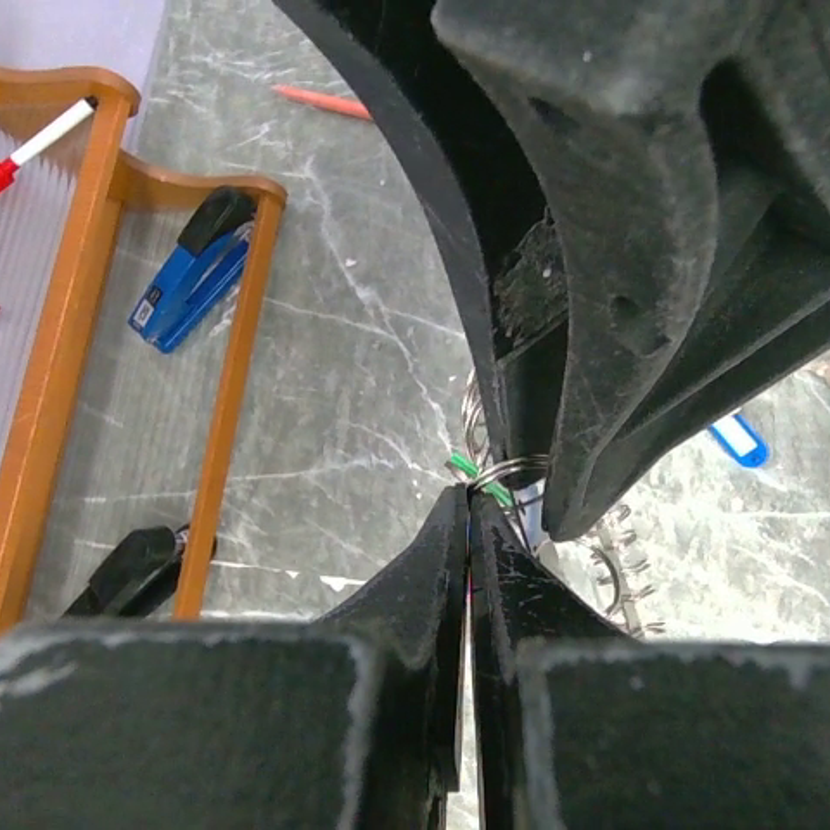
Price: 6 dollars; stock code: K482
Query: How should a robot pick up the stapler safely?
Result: Grip it gently around its body, without squeezing it shut.
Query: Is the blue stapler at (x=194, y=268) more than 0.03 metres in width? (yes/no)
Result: Yes.
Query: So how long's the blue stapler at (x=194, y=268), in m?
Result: 0.150 metres.
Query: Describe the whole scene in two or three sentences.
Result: Black gripper jaws reach over a grey marbled surface, holding some thin metal rings, with a large dark gripper part filling the upper right. On the left is an orange-brown wooden-framed organizer with clear ribbed panels, with a blue and black stapler and a black object seen by it. A reddish stick-like object, a white marker with a red end and a blue tag are also in view.
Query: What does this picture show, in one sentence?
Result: A close-up view from a gripper holding metal rings above a grey marbled surface, beside a wooden-framed organizer and assorted stationery.
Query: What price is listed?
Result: 6 dollars
